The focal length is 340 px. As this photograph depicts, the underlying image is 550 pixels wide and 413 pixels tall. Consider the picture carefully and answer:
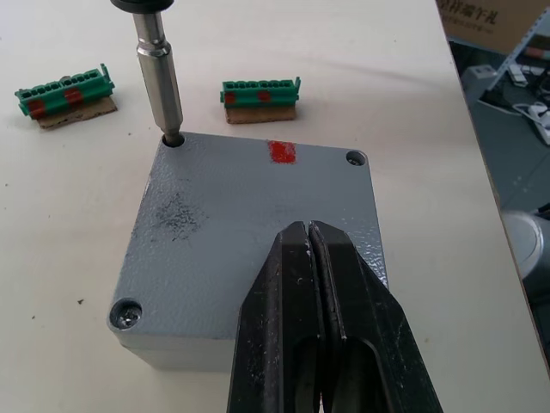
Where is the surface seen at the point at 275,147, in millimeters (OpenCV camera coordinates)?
(0, -21, 125)

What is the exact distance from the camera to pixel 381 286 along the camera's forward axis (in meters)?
0.069

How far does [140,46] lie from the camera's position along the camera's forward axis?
9.1cm

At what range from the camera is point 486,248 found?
0.183 metres

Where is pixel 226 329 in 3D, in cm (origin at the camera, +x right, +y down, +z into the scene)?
(-1.3, 3.2, 8.7)

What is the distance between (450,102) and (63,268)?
0.874ft

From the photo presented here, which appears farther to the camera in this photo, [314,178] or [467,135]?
[467,135]

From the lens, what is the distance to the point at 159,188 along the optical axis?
4.25 inches

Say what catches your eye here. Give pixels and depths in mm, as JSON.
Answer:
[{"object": "lid", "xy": [259, 249], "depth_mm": 101}]

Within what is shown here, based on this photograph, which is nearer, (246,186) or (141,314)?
(141,314)

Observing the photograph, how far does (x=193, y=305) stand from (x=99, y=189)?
11.0 cm

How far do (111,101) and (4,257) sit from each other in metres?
0.101

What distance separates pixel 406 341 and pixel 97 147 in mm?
181

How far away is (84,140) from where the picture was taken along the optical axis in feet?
0.605

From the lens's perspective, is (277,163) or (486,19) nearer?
(277,163)

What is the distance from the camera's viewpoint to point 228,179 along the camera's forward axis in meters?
0.114

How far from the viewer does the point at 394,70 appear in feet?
0.860

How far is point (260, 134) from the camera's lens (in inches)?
8.07
